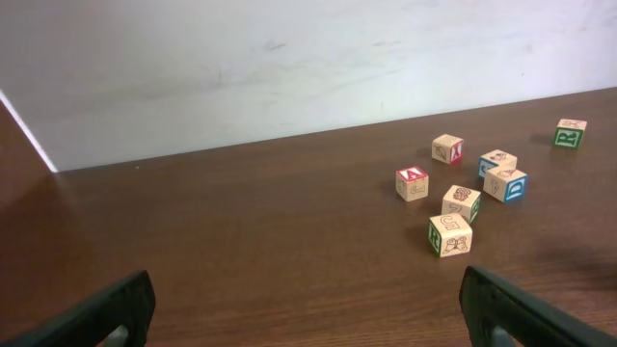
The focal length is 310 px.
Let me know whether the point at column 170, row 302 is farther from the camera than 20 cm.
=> Yes.
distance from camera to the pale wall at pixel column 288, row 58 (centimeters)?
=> 56.7 cm from the camera.
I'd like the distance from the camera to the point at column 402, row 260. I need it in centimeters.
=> Roughly 31.7 cm.
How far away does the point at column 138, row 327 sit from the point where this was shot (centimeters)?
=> About 8.7 cm.
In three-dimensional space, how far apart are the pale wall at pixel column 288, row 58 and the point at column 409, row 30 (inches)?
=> approx 8.6 in
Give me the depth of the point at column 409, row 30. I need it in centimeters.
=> The camera is 54.6 cm from the point at column 409, row 30.
